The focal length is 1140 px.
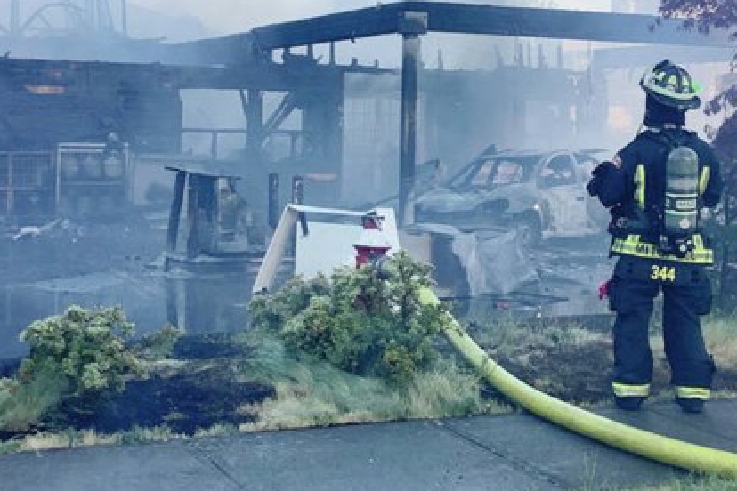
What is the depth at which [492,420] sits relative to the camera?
6284 mm

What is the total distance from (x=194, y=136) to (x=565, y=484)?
35135 millimetres

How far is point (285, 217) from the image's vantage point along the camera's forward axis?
35.5 feet

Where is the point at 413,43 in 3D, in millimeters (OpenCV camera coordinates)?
(694, -3080, 17262)

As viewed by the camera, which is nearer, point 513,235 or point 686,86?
point 686,86

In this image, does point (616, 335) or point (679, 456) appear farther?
point (616, 335)

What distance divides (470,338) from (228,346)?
1706 millimetres

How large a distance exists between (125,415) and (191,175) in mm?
9918

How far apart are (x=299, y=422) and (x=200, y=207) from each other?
9909 mm

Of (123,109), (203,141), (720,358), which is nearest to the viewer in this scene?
(720,358)

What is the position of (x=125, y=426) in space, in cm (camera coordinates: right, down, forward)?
(-126, 93, 606)

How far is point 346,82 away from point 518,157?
37.1ft

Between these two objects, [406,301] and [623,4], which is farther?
[623,4]

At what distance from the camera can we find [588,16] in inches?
706

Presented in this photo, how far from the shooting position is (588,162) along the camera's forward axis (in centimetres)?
1739

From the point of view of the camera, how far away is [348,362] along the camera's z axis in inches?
270

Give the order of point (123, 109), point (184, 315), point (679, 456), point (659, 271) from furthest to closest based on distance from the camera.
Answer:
point (123, 109)
point (184, 315)
point (659, 271)
point (679, 456)

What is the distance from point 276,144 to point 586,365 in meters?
21.1

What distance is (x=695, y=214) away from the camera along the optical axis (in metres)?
6.47

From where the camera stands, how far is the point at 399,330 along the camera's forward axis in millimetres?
6986

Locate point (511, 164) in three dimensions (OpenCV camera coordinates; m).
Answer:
(2.20, -1.24, 17.40)

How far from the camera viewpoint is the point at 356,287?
7191 mm

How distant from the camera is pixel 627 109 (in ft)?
125
